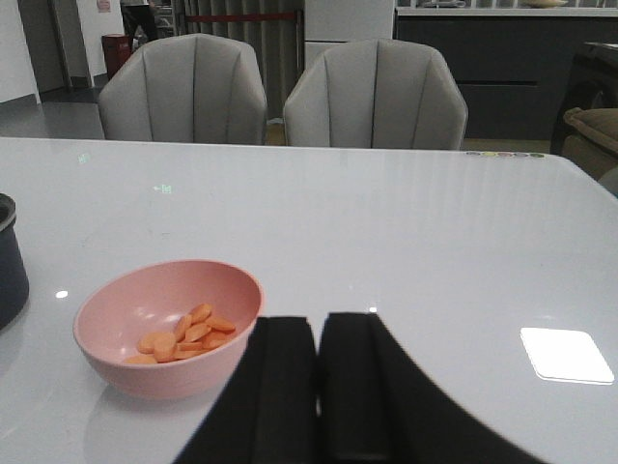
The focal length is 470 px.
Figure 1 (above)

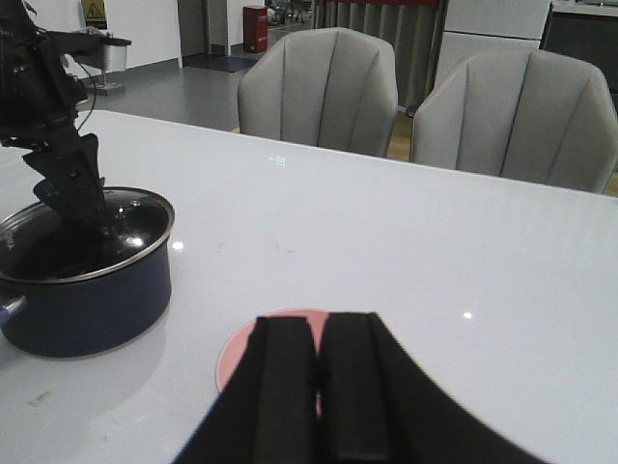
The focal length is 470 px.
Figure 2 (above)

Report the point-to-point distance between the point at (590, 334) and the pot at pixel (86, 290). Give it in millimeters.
492 mm.
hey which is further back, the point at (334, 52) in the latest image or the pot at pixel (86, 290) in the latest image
The point at (334, 52) in the latest image.
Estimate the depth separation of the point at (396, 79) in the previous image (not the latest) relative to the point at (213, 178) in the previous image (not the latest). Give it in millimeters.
391 mm.
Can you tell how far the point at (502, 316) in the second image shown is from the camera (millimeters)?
517 mm.
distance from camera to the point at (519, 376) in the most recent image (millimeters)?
443 mm.
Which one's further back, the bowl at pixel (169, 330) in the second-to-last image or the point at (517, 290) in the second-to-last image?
The point at (517, 290) in the second-to-last image.
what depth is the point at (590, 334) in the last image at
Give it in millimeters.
494 mm.
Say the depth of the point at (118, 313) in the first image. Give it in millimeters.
372 mm.
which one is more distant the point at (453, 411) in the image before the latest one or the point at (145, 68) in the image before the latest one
The point at (145, 68) in the image before the latest one.
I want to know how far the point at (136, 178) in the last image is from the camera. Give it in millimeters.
819 mm.
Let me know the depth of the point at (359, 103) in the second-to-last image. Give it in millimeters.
1177 mm.
